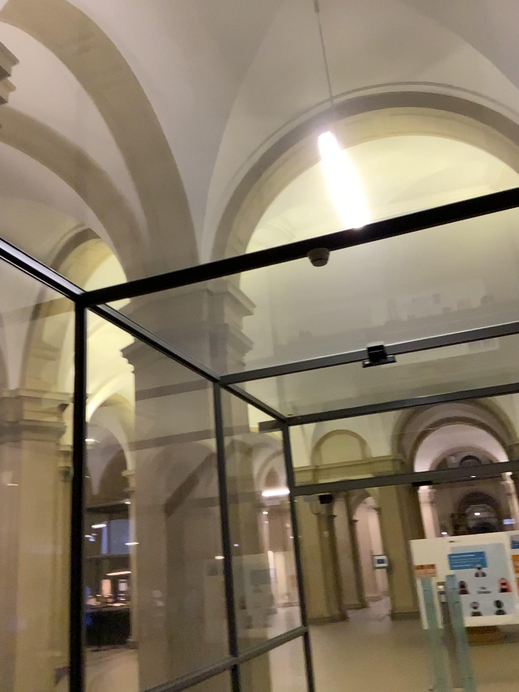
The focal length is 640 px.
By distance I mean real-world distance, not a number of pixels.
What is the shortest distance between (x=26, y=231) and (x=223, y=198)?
3.16 ft

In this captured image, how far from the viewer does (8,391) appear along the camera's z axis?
14.8 ft

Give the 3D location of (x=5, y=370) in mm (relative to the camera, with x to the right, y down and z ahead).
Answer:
(-1766, 170, 4463)

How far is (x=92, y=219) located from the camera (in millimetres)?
2853

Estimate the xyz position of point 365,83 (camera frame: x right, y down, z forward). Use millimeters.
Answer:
(366, -910, 2210)

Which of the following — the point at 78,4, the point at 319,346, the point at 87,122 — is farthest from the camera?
the point at 319,346

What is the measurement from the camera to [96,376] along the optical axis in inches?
138

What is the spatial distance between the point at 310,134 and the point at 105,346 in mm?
1767

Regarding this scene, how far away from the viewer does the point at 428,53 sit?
2.09 metres

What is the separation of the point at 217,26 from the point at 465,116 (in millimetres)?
1072

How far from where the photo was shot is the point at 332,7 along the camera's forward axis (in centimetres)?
189

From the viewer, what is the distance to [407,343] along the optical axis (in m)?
4.92

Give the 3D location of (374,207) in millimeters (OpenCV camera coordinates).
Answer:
(543, -656, 3033)

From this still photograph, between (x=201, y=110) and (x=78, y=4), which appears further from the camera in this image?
(x=201, y=110)

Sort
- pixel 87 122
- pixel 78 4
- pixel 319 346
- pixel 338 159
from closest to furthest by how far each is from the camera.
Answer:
pixel 78 4
pixel 87 122
pixel 338 159
pixel 319 346

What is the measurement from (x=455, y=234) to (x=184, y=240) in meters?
1.38

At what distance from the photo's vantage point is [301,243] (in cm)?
322

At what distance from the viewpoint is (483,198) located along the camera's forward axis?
9.71ft

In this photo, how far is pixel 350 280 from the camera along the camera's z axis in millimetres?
3737

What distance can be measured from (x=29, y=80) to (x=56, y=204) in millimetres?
786

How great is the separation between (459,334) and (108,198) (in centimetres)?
302

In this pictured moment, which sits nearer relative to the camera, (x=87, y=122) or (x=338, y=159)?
(x=87, y=122)

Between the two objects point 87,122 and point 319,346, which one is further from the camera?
point 319,346
